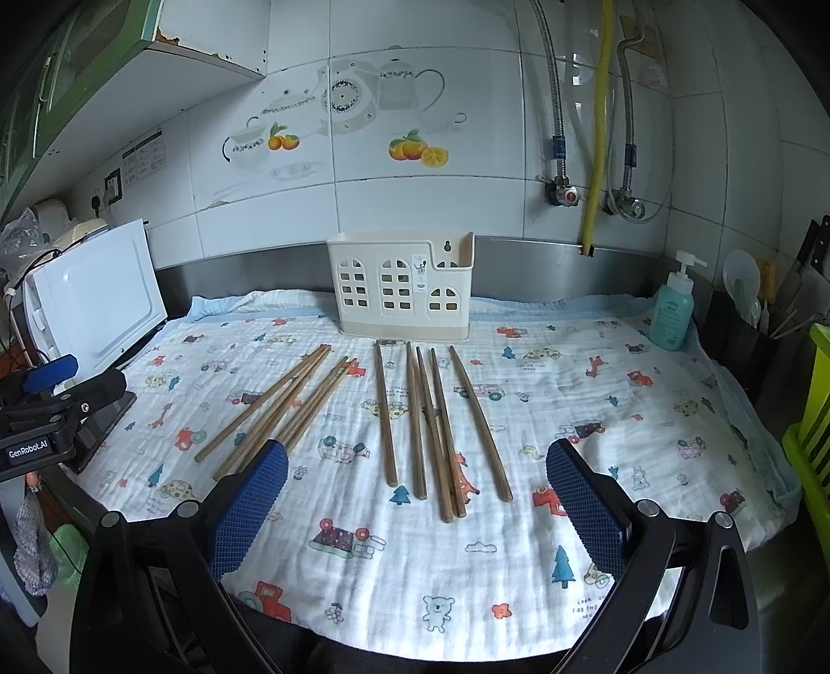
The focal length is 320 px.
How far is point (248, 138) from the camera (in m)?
0.438
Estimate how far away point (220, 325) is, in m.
0.519
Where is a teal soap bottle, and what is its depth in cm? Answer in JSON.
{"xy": [675, 303], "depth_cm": 36.6}
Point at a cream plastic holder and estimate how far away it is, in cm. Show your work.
Pixel: (399, 284)
Opposite edges: (334, 283), (470, 287)
Size in pixels = √((470 - 334)² + (287 - 283)²) = 136 px
Real size ≈ 18.6 cm
Depth = focal length × real size / size in pixels = 320 × 18.6 / 136 = 43.8 cm
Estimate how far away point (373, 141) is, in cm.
44.9
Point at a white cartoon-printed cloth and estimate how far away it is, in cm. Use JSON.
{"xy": [361, 562], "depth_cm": 18.6}
